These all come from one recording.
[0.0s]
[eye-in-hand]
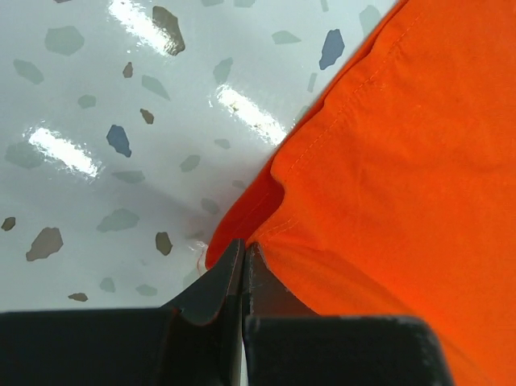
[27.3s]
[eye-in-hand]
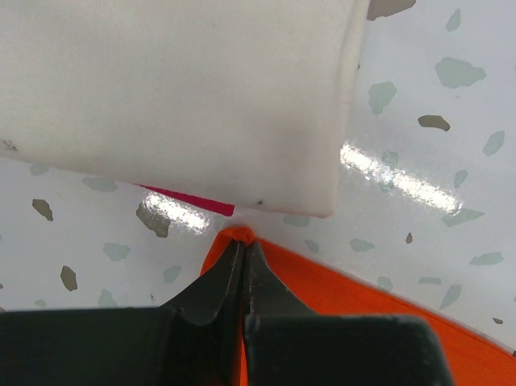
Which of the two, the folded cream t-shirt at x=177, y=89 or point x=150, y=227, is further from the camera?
point x=150, y=227
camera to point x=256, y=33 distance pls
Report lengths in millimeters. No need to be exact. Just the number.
90
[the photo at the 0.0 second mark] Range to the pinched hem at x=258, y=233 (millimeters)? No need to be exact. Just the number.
177
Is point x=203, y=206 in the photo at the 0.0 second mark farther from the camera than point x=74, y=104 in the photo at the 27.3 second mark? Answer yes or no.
yes
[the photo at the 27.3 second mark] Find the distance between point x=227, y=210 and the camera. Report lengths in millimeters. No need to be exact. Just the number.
132
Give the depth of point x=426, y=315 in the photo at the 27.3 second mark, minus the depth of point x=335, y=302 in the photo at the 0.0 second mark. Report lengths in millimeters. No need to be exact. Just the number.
-54
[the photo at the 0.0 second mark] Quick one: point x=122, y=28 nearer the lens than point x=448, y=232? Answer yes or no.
yes
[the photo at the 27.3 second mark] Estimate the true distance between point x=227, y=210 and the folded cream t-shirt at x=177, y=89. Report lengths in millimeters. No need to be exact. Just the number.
57
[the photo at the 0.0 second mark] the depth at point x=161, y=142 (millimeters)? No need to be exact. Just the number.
156
